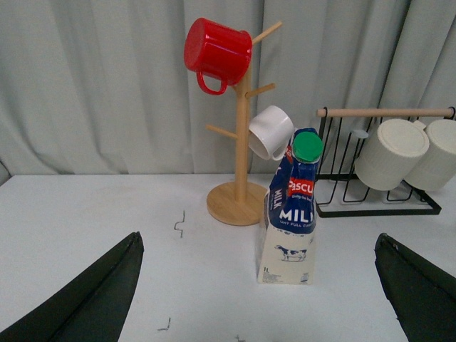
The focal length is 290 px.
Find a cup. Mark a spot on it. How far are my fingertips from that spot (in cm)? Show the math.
Where the fingertips would meet: at (253, 235), depth ~ 10.2 cm
Cup: at (271, 128), depth ~ 45.8 cm
Ahead = object depth - fingertip depth = 45.8 - 10.2 = 35.6 cm
Right of the fingertips ~ 6.1 cm
Down from the fingertips ~ -9.6 cm
Total distance = sqrt(ahead**2 + right**2 + down**2) = sqrt(35.6**2 + 6.1**2 + (-9.6)**2) = 37.4 cm
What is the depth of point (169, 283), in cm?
39.0
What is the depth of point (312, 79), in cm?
50.3
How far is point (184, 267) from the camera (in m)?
0.413
